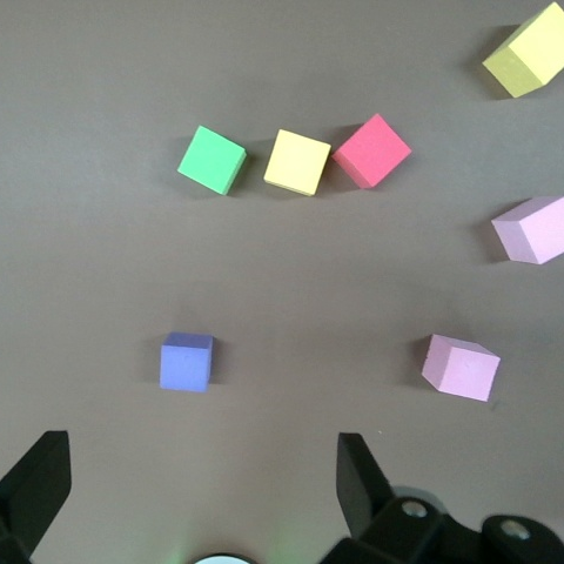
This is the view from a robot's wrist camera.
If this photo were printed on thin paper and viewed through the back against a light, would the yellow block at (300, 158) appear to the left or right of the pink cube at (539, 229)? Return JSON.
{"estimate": "right"}

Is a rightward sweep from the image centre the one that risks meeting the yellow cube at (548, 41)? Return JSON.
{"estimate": "yes"}

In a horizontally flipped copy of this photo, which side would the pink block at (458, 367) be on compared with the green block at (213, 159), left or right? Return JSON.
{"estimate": "left"}

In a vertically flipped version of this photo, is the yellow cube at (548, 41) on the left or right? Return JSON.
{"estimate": "right"}

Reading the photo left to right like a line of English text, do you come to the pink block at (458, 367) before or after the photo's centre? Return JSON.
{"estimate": "after"}

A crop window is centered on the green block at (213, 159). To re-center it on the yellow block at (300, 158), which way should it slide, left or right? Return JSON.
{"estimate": "right"}

